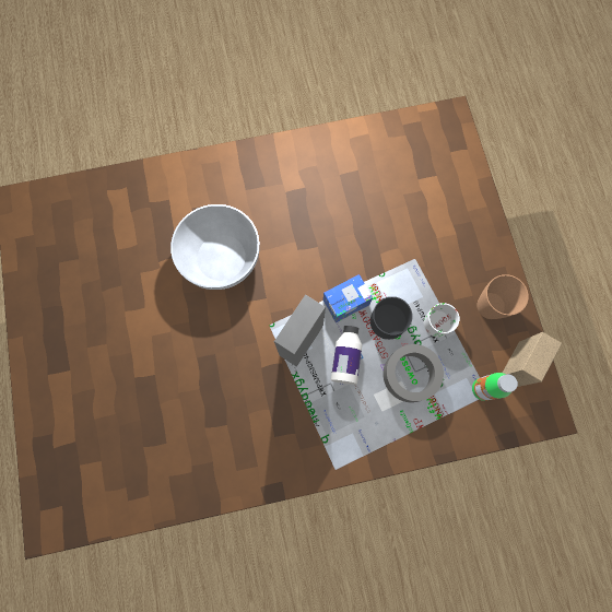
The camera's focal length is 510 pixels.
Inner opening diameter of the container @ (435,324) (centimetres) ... 5.6 cm
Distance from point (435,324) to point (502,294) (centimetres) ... 15.0 cm
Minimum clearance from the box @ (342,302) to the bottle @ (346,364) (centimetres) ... 1.7 cm
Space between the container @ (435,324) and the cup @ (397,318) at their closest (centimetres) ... 3.2 cm
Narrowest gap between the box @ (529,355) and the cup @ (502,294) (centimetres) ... 5.1 cm
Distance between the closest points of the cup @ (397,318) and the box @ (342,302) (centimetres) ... 1.3 cm
